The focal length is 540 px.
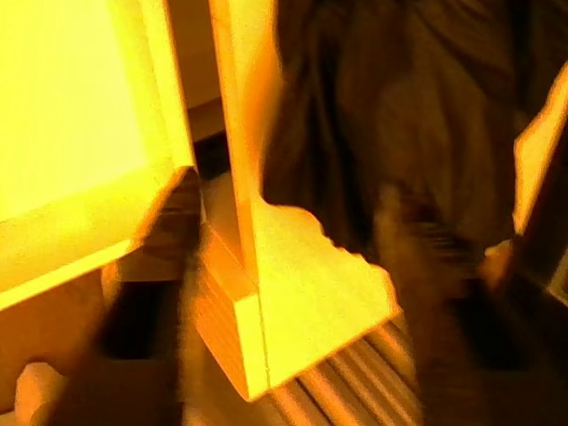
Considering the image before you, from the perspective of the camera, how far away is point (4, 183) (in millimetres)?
324

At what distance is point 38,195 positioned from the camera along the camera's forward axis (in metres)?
0.343

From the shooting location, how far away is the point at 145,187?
0.377m

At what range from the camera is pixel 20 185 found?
331 millimetres

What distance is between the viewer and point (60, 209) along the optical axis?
1.145 ft

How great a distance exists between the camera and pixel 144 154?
375 millimetres

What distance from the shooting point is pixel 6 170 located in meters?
0.320

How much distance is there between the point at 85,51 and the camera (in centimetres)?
31.1
